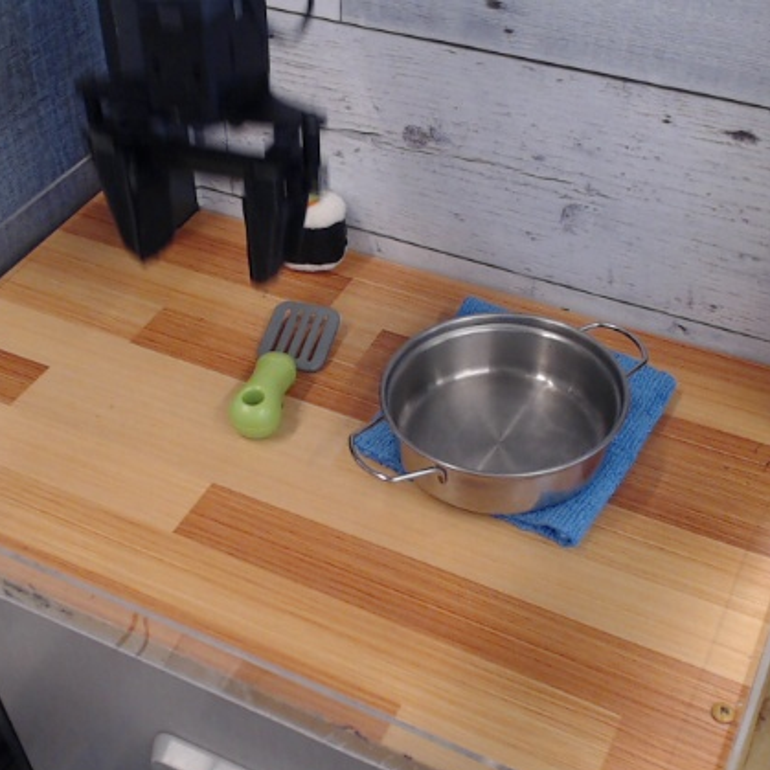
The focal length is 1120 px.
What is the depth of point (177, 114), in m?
0.407
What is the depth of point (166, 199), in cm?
46.1
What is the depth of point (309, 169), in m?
0.410
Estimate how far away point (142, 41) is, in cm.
39.5
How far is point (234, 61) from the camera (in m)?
0.406
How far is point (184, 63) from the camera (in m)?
0.394
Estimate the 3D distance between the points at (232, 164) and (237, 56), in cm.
3.9
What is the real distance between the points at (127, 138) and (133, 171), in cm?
1.3
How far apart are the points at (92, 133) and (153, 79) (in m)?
0.048
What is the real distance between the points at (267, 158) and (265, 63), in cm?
4.7
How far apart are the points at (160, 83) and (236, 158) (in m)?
0.038
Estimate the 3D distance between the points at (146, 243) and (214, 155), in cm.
5.3
